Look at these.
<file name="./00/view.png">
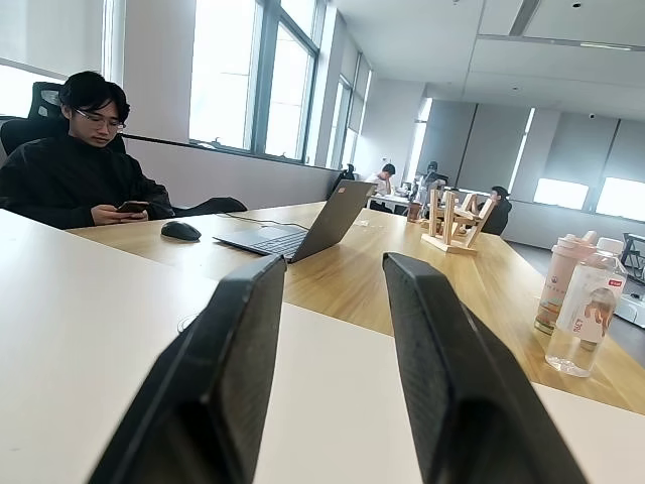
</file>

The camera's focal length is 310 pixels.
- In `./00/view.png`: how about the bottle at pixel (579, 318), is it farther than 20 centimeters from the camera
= yes
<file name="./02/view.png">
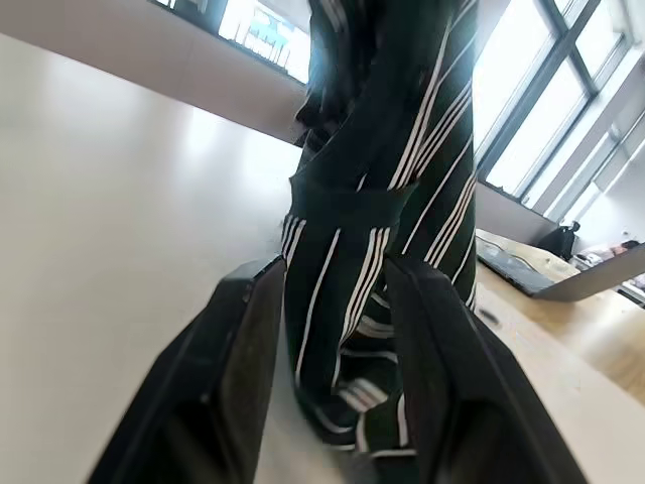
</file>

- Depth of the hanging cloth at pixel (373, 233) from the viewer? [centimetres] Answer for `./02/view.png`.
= 13.7
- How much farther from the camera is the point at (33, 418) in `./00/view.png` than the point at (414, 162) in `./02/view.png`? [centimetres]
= 7.2
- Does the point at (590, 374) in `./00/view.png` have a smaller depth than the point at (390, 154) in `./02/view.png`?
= no
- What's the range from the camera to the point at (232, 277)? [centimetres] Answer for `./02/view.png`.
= 7.6
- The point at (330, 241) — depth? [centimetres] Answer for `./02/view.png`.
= 13.7
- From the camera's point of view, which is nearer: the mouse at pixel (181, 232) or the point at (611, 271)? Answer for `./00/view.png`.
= point at (611, 271)
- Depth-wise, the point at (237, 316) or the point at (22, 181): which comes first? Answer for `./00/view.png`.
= point at (237, 316)
